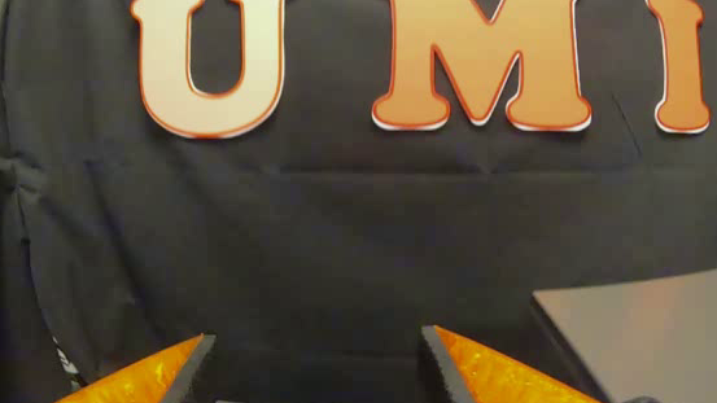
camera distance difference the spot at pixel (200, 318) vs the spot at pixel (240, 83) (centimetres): 8.7
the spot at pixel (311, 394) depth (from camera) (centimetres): 66.5
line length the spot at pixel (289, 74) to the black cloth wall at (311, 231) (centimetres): 25.4
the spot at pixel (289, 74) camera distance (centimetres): 55.5
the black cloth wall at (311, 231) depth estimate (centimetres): 59.9
